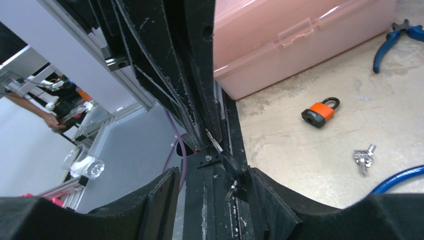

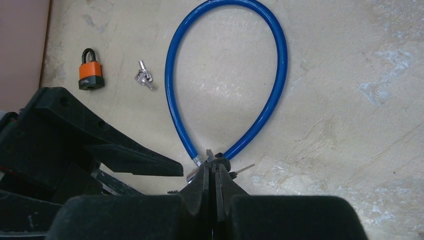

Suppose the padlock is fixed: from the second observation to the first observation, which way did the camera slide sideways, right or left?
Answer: Left.
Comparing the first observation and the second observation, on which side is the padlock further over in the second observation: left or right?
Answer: Left.
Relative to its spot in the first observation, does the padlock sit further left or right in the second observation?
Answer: Left.
